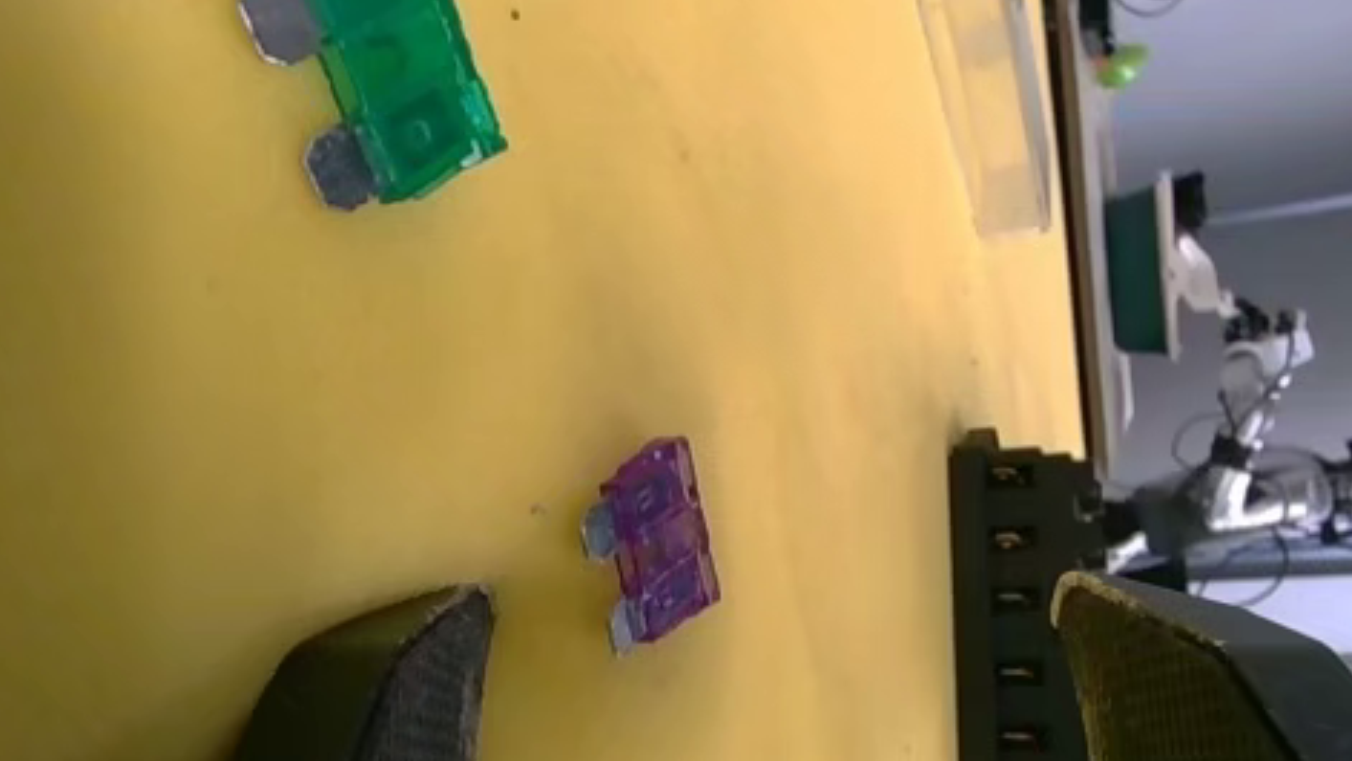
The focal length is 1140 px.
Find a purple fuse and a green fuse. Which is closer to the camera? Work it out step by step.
Purple fuse: at (650, 526), depth ≈ 11.2 cm
Green fuse: at (363, 1), depth ≈ 7.7 cm
Comparison: 7.7 < 11.2
Closer: green fuse
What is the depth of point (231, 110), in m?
0.07
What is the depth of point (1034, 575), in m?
0.25
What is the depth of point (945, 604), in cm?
24.7
